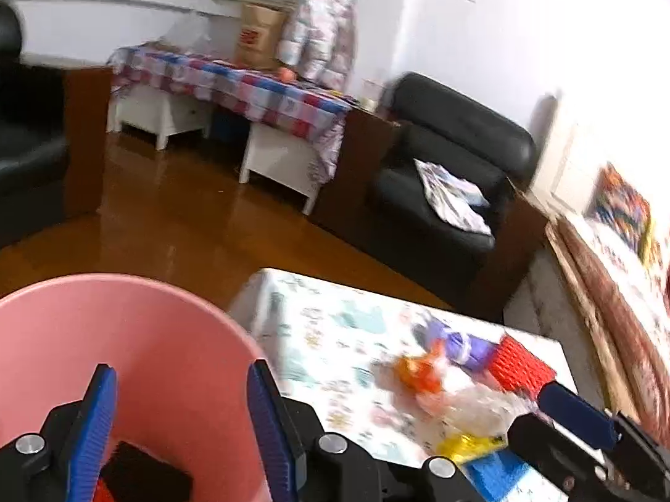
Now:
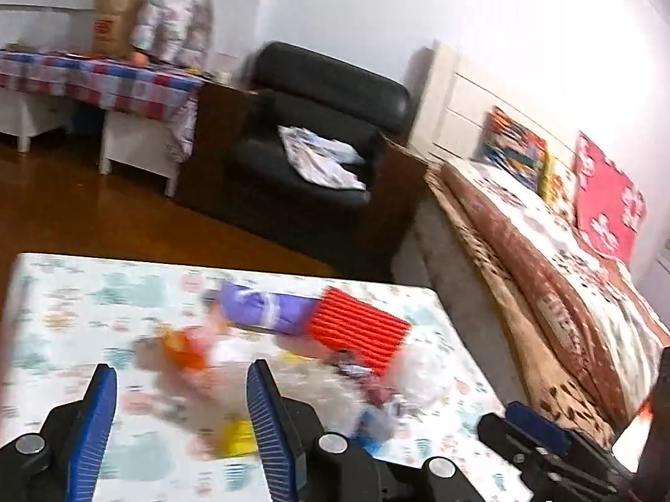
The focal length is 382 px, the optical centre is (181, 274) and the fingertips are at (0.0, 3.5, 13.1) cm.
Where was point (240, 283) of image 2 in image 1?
[442, 322]
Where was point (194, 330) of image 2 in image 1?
[429, 360]
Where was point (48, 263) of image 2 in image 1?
[292, 282]
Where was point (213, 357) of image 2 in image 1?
[446, 384]
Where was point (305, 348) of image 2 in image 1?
[484, 382]
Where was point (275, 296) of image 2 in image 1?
[468, 337]
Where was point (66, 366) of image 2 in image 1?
[324, 381]
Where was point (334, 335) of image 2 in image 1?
[505, 373]
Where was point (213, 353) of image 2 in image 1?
[445, 381]
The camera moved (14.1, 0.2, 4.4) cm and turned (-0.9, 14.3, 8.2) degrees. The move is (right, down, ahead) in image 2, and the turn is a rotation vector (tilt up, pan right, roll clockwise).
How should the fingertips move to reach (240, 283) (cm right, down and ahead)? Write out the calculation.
In image 1: (442, 322)
Lens distortion: too large to triangulate
Estimated depth ~ 38.3 cm
Right of the camera = (x - centre x) * depth / focal length = (240 - 181) * 38.3 / 382 = 5.9 cm
Down from the camera = (y - centre y) * depth / focal length = (283 - 274) * 38.3 / 382 = 0.9 cm
Offset = (right, down, depth) - fingertips = (5.9, 0.9, 38.3) - (0.0, 3.5, 13.1) = (5.9, -2.6, 25.2) cm
Between the fingers? no
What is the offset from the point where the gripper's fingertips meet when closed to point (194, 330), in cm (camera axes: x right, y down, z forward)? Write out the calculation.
In image 1: (429, 360)
Lens distortion: too large to triangulate
Estimated depth ~ 26.7 cm
Right of the camera = (x - centre x) * depth / focal length = (194 - 181) * 26.7 / 382 = 0.9 cm
Down from the camera = (y - centre y) * depth / focal length = (330 - 274) * 26.7 / 382 = 3.9 cm
Offset = (right, down, depth) - fingertips = (0.9, 3.9, 26.7) - (0.0, 3.5, 13.1) = (0.9, 0.4, 13.6) cm
Between the fingers? no
